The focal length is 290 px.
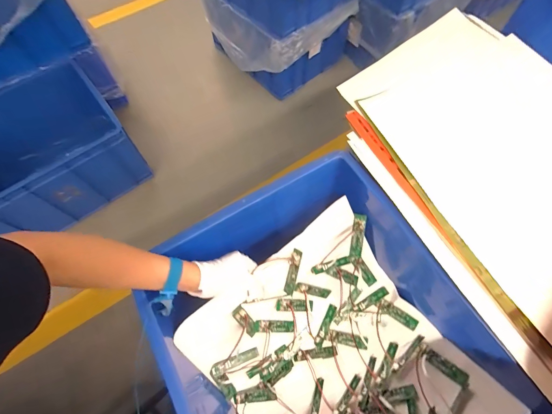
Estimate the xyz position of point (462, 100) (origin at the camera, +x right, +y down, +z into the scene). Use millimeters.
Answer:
(362, -208, 572)

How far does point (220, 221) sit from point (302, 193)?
0.526 feet

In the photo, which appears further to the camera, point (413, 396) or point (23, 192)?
point (23, 192)

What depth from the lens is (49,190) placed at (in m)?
0.951

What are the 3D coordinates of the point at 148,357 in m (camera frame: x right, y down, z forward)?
(-0.390, 0.460, 0.899)

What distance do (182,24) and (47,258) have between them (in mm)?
1317

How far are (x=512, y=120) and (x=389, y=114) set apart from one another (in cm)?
24.1

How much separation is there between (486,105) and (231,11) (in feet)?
3.327

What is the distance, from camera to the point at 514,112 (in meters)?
0.568

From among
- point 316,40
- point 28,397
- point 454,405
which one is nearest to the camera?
point 454,405

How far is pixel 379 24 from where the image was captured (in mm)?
1231

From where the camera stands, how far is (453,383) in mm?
459

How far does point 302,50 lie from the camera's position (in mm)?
1112

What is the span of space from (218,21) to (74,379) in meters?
1.424

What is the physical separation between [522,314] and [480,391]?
0.443 ft

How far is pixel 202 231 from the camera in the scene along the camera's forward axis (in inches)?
18.51

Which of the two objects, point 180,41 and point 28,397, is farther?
point 180,41

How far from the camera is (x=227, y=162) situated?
4.771 feet

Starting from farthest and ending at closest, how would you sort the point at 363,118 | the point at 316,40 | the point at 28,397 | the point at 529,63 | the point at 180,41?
the point at 180,41 → the point at 316,40 → the point at 28,397 → the point at 529,63 → the point at 363,118

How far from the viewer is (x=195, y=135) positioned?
4.678 ft

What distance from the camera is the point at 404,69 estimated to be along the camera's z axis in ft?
1.913

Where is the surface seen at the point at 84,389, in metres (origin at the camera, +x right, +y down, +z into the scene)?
(-0.568, 0.540, 0.874)
